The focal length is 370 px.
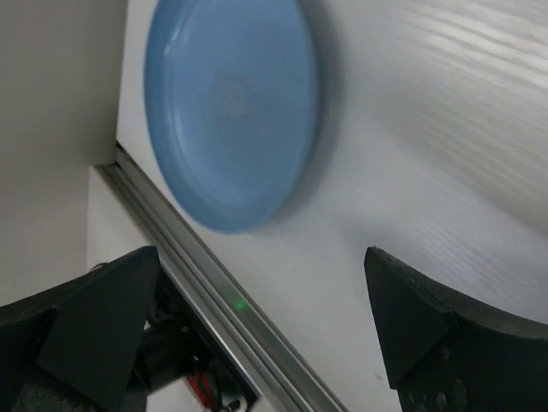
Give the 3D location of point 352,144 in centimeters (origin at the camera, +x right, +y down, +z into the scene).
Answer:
(4.6, -3.6, 21.6)

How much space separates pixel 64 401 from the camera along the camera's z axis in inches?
3.29

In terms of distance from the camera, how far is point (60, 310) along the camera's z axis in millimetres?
83

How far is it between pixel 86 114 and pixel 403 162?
434 mm

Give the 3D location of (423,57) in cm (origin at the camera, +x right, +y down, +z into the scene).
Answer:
(7.3, -7.2, 17.8)

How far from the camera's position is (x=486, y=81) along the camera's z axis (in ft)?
0.527

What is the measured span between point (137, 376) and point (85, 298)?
277 millimetres

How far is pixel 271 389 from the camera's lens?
1.052ft

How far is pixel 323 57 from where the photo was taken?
220 mm

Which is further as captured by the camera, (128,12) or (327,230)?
(128,12)

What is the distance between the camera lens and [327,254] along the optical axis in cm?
24.4

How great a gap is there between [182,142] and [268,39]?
0.134 metres

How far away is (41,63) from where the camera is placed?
1.358 ft

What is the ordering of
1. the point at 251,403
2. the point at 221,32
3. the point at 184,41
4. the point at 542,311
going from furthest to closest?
the point at 251,403, the point at 184,41, the point at 221,32, the point at 542,311

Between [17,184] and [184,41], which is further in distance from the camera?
[17,184]

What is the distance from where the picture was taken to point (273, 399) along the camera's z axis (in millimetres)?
315

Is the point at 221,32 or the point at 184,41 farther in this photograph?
the point at 184,41

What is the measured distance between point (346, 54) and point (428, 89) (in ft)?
0.177

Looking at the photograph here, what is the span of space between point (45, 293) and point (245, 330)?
26.1 centimetres

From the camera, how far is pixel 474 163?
0.170 metres

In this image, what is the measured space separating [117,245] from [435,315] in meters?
0.494

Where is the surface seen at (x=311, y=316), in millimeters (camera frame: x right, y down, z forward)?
(27, 80, 266)

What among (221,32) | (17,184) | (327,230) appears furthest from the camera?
(17,184)
